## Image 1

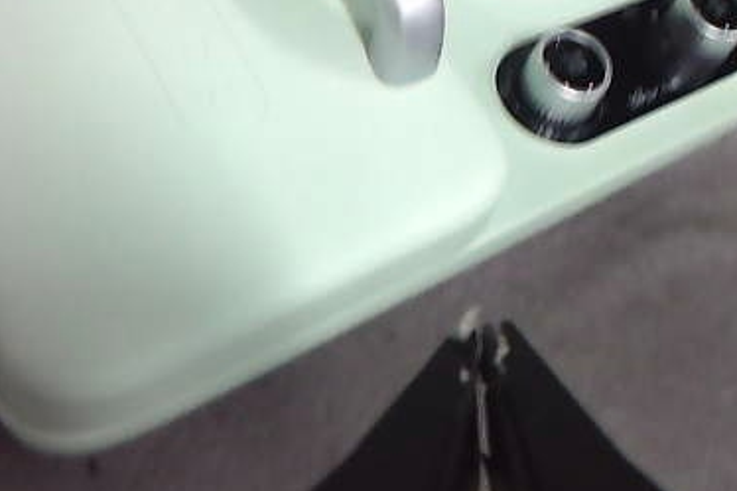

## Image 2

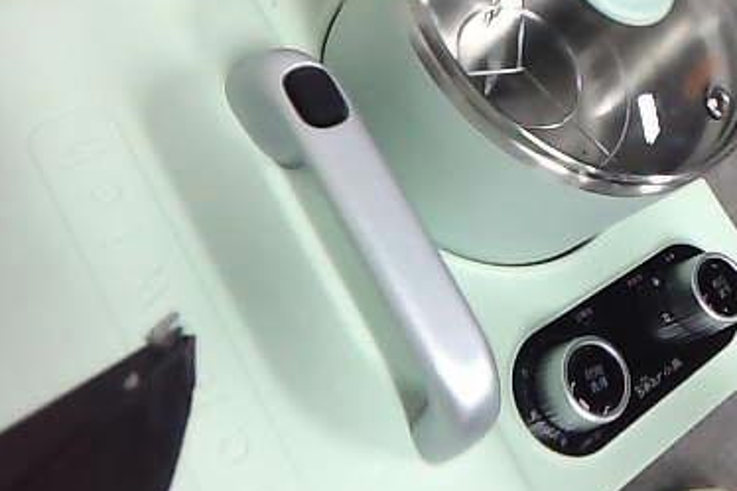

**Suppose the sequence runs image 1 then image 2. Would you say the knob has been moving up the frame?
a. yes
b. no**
b

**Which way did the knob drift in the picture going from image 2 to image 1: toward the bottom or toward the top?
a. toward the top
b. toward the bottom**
a

